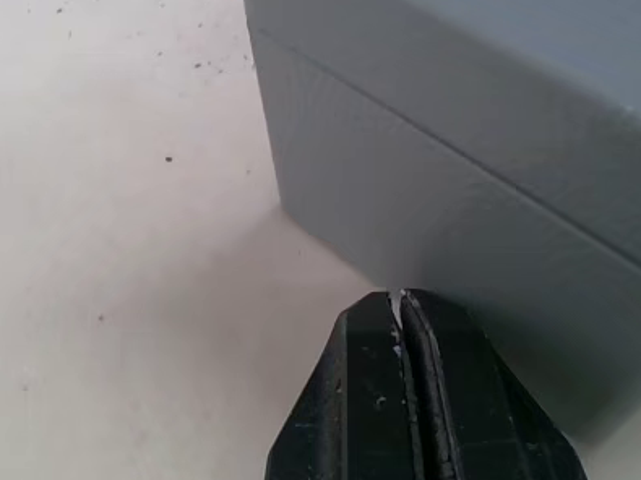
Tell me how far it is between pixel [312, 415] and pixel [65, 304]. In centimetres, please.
6.1 centimetres.
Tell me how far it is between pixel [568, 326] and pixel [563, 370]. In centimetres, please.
0.9 centimetres.
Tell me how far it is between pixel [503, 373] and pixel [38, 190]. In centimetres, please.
9.7 centimetres.
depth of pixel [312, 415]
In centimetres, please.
6.9 centimetres.
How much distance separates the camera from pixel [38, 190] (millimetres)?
126 millimetres.
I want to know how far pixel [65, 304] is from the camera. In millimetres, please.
111 millimetres.
